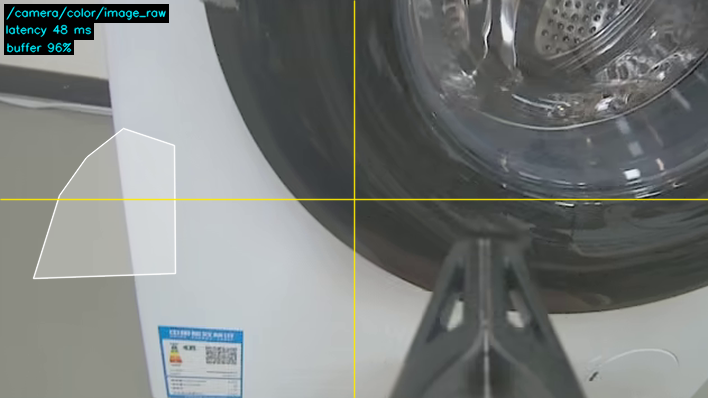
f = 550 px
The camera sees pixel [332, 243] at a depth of 425 mm.
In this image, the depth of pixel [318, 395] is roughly 549 mm.
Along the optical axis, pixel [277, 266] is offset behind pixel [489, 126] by 60 mm.
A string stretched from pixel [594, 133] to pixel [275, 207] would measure 244 mm.
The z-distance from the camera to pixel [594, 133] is 394 mm.
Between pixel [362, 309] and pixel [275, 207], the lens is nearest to pixel [275, 207].
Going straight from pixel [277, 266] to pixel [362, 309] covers 84 mm.
